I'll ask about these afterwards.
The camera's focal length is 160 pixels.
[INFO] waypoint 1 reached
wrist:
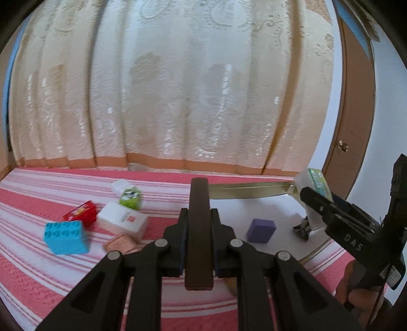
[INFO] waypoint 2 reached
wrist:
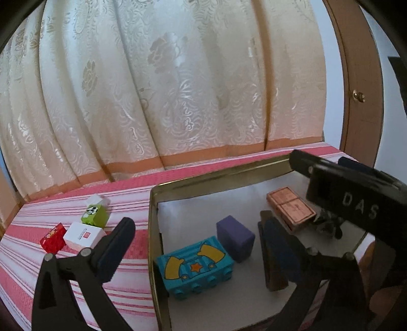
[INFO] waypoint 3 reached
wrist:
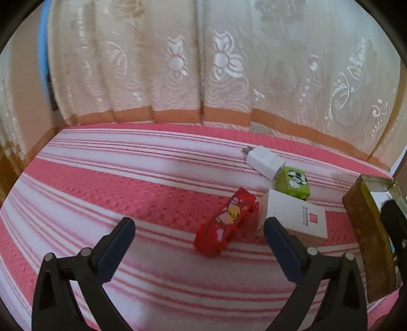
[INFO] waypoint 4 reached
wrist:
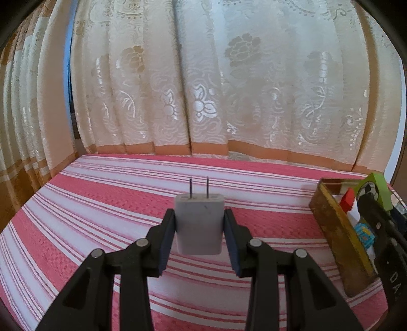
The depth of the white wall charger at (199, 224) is 11.1 cm.
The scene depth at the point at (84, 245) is 15.9 cm.
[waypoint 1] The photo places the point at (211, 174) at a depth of 44.8 cm.
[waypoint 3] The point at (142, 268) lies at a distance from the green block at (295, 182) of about 17.5 cm.
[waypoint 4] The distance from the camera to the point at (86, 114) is 37.0 cm.
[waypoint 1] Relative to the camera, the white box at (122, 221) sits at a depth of 20.0 cm.
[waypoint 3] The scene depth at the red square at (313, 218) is 12.1 cm.
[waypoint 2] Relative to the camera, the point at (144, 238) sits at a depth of 19.9 cm.
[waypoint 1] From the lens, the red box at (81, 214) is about 18.0 cm away.
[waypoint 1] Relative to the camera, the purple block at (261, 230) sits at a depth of 21.7 cm.
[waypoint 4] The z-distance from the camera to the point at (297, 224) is 19.3 cm.
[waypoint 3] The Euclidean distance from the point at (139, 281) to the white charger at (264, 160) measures 19.4 cm.
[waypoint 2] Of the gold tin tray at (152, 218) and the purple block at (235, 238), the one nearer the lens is the purple block.
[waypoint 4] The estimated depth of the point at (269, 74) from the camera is 24.6 cm.
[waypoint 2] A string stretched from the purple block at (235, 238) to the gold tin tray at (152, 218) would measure 9.4 cm.
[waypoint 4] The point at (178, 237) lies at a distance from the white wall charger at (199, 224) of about 2.1 cm.
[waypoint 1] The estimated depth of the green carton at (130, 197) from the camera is 24.6 cm.
